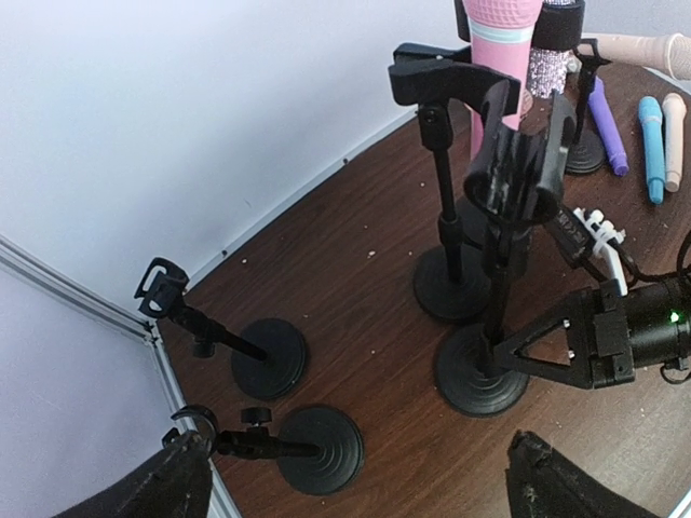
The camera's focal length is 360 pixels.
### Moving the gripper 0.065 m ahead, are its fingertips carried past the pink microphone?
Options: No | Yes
No

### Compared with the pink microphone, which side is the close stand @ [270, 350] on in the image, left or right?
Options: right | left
left

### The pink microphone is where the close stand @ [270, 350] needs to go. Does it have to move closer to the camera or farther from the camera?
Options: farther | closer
closer

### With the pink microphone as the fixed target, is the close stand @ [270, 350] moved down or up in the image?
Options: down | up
up

